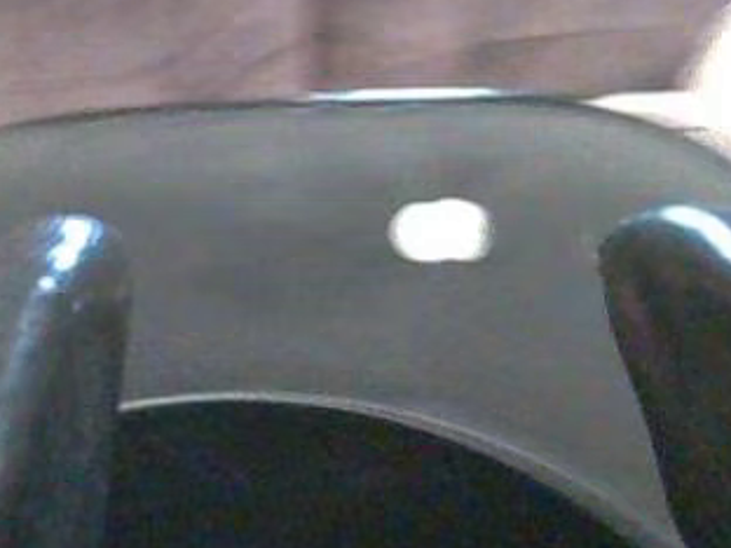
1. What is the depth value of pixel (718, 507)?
8.4 cm.
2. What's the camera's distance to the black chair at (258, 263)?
31.7 cm.
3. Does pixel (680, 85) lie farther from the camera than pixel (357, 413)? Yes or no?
Yes.
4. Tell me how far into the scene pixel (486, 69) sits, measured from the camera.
98.4 cm.
